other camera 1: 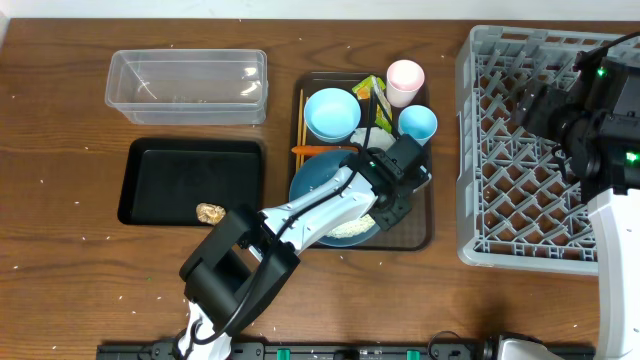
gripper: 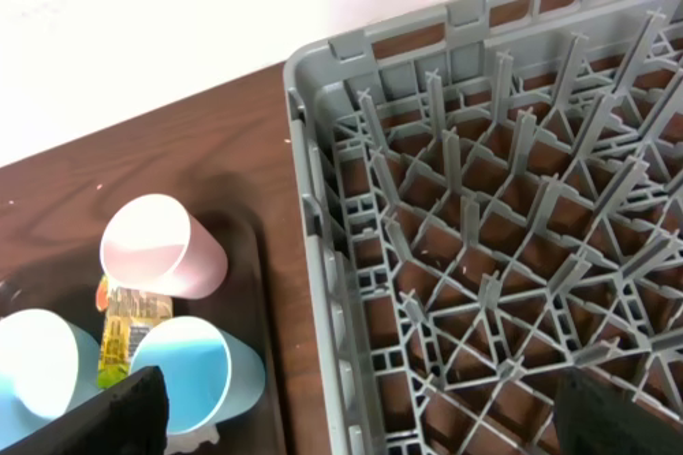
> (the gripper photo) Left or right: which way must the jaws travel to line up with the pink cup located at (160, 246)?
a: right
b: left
b
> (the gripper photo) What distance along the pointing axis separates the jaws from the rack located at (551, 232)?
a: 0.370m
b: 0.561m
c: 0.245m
c
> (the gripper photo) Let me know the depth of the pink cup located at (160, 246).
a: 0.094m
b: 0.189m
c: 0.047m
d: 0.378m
d
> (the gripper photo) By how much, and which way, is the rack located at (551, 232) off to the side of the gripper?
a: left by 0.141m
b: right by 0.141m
b
